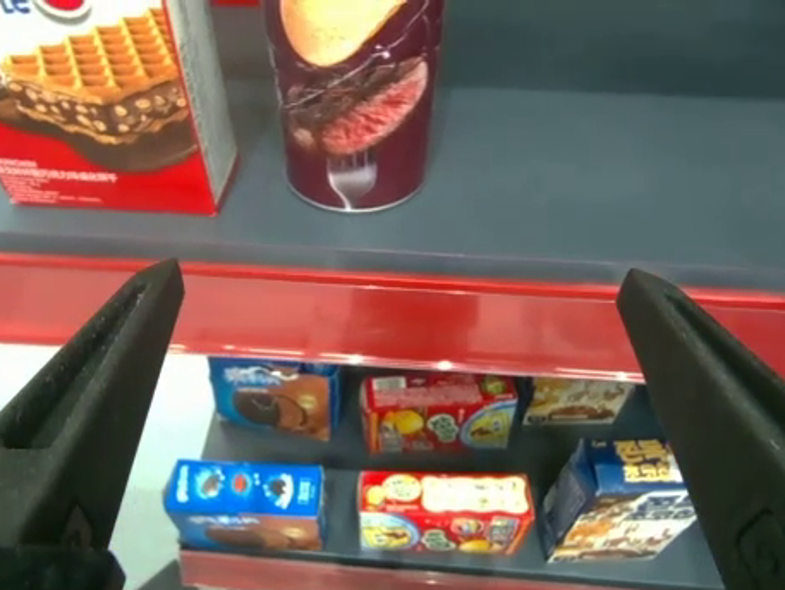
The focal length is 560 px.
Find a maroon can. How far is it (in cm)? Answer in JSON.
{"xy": [352, 45], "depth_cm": 19.2}
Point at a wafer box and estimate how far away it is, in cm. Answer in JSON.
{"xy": [83, 86], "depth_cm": 20.3}
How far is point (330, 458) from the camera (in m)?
0.601
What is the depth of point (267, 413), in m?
0.603
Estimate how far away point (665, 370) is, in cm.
10.9
